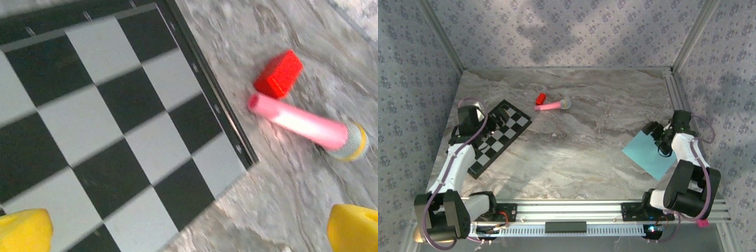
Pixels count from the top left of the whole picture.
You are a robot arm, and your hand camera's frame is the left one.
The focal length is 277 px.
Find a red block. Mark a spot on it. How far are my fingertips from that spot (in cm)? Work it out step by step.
Where the fingertips would meet: pixel (187, 221), depth ≈ 9.3 cm
Red block: pixel (279, 73), depth ≈ 31.0 cm
Forward = object depth - fingertip depth = 31.0 - 9.3 = 21.7 cm
Right of the fingertips ≈ 10.6 cm
Down from the fingertips ≈ -8.5 cm
Distance = sqrt(forward^2 + right^2 + down^2) = sqrt(21.7^2 + 10.6^2 + (-8.5)^2) = 25.6 cm
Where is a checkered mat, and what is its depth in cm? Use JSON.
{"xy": [96, 125], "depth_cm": 18.1}
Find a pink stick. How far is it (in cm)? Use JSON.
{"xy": [299, 125], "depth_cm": 31.7}
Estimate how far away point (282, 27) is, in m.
0.384
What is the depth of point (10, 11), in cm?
20.5
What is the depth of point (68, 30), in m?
0.184
